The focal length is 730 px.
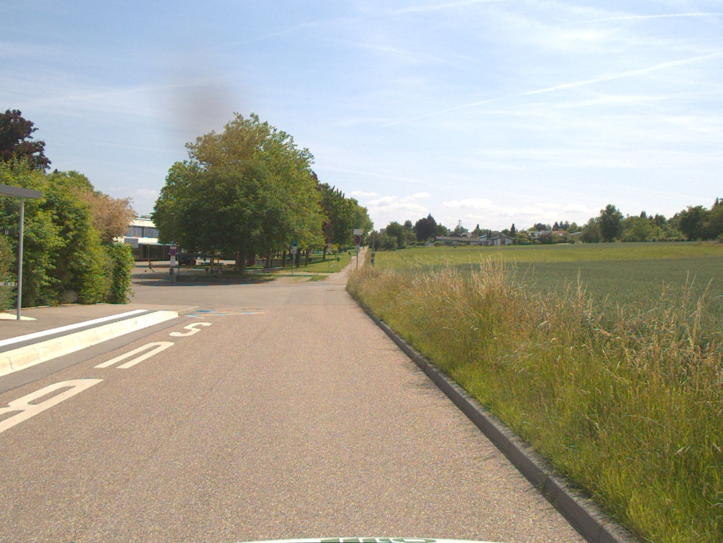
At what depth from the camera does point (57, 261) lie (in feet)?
68.9

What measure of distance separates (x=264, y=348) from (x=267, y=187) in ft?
185

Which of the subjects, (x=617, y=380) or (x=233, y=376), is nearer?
(x=617, y=380)

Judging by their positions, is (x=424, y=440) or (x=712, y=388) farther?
(x=424, y=440)

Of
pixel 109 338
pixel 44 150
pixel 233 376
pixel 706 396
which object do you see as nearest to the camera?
pixel 706 396

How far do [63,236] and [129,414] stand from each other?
1507cm

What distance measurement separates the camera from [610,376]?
5.57 metres

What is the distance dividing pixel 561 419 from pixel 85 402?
16.6 ft

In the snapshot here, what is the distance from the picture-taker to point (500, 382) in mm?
7713

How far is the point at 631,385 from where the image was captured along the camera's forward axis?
5170 mm

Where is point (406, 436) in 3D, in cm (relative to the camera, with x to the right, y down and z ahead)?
(42, 144, 670)

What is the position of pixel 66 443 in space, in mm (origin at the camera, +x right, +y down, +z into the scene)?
(-2508, 1392, 6137)

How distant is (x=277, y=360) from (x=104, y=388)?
352cm

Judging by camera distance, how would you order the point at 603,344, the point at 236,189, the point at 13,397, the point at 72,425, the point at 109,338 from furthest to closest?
1. the point at 236,189
2. the point at 109,338
3. the point at 13,397
4. the point at 72,425
5. the point at 603,344

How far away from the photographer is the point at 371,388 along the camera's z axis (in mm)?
9318

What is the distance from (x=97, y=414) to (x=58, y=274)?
15.8 m

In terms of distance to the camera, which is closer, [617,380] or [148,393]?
[617,380]

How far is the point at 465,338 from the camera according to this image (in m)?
10.2

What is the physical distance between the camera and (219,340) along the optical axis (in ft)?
48.8

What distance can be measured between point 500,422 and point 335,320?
14.2m

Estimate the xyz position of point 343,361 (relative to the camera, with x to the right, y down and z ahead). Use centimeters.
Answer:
(-30, 140, 1200)

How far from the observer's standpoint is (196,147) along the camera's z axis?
3106 inches

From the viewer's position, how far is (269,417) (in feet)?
24.2
